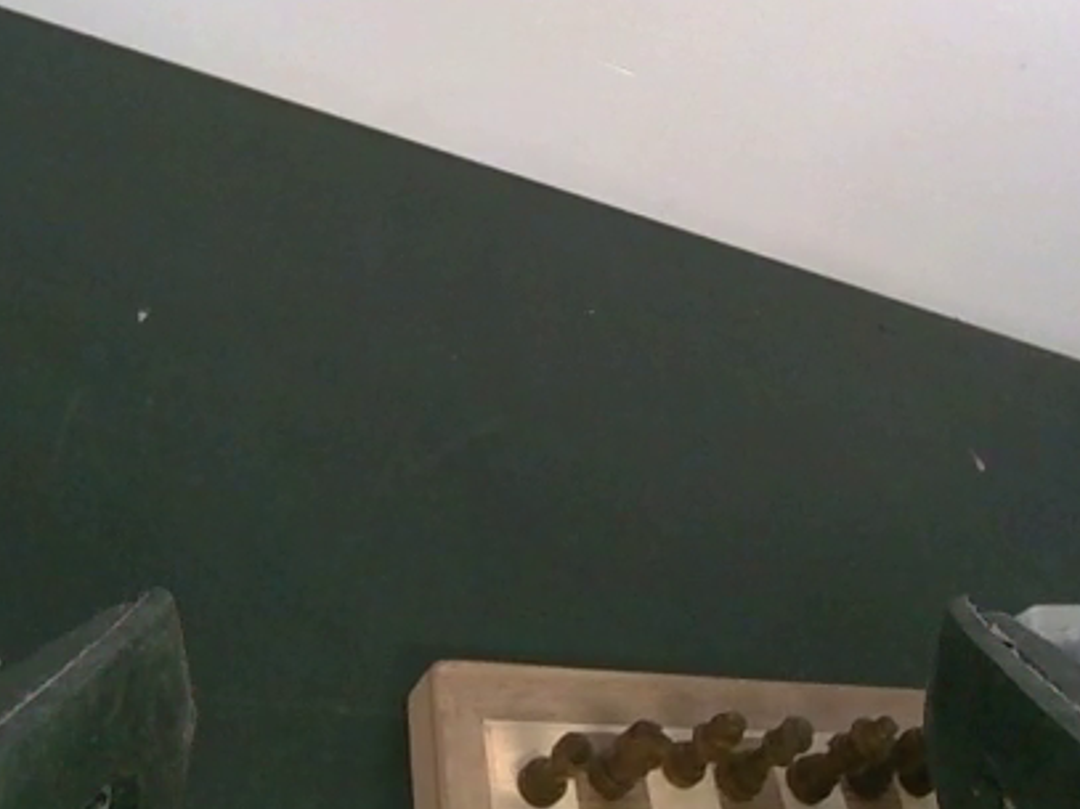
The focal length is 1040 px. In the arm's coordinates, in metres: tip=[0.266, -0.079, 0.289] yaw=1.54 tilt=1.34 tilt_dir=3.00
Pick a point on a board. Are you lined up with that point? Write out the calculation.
Board: pixel (484, 717)
Spot straight below the gripper: below the image
Offset right in the image ~ 0.091 m
Offset up in the image ~ 0.137 m
Image right, in the arm's axes = (cos(yaw), sin(yaw)) = (cos(1.54), sin(1.54)) = (0.031, 1.000)
Image up, in the arm's axes = (-sin(yaw), cos(yaw)) = (-1.000, 0.031)
Move = offset right * image right + offset up * image up = 0.091 * (0.031, 1.000) + 0.137 * (-1.000, 0.031) = (-0.134, 0.095) m
New position = tip + move = (0.266, -0.079) + (-0.134, 0.095) = (0.132, 0.016) m
Distance to move = sqrt((-0.134)**2 + 0.095**2) = 0.164 m
Lined up (within 0.02 m)? 0.164 >= 0.02, so no
